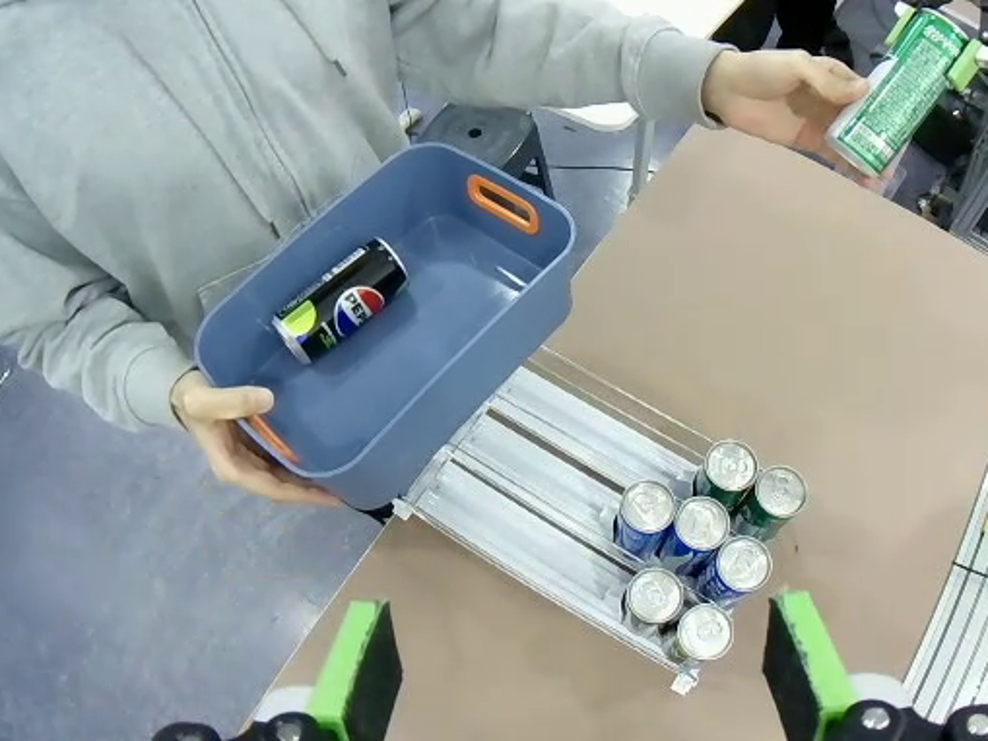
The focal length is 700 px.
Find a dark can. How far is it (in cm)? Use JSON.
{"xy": [350, 295], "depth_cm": 55.3}
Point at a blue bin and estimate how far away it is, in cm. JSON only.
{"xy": [449, 224], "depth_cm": 64.3}
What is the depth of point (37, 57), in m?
0.359
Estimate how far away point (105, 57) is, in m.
0.395
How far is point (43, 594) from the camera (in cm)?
151.7
